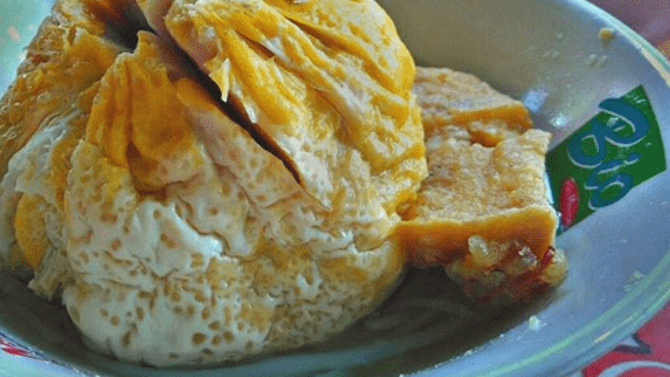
i need the depth for the surface at (509,283)
[cm]
25.1
How far away from the viewer does the fried tofu at (482,191) sit (cm)?
26.6
So how far away from us is the surface at (165,70) in this picture (cm)?
24.4
What depth would a depth sensor at the camera report for the surface at (115,136) (cm)?
24.1
Let me know the depth of the surface at (166,110). [cm]
24.2
